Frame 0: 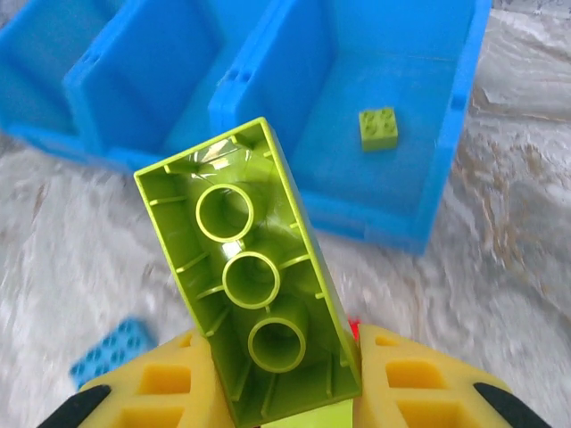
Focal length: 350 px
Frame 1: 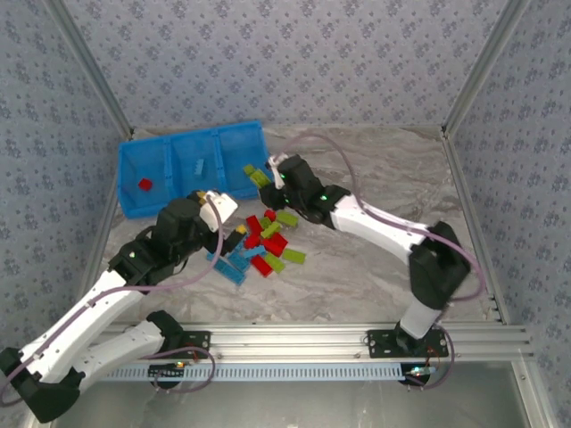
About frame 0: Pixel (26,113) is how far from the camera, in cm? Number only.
39.5
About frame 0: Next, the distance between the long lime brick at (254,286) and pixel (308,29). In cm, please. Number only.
29.5
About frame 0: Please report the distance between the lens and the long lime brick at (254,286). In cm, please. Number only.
8.2
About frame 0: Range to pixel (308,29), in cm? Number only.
31.1
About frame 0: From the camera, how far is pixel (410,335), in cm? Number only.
25.4
